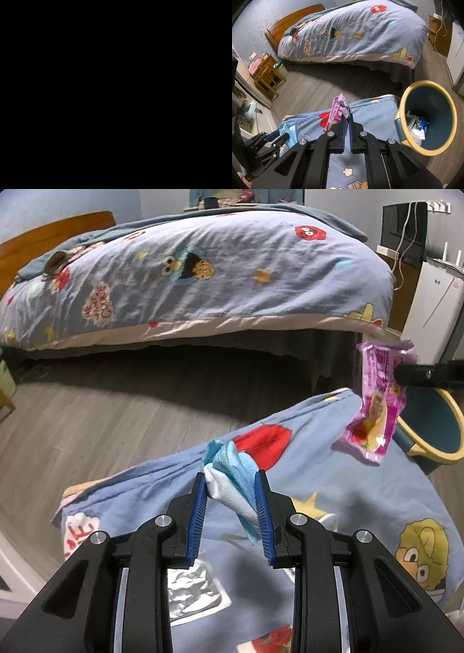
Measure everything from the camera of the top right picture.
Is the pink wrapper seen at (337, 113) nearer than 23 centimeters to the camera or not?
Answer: yes
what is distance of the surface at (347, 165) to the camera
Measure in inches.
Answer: 7.9 inches
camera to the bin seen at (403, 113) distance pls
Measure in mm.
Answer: 211 millimeters
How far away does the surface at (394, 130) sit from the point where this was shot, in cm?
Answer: 21.4 centimeters
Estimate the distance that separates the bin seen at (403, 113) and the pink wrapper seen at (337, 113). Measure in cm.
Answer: 18.8 centimeters
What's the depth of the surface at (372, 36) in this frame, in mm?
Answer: 302 millimeters
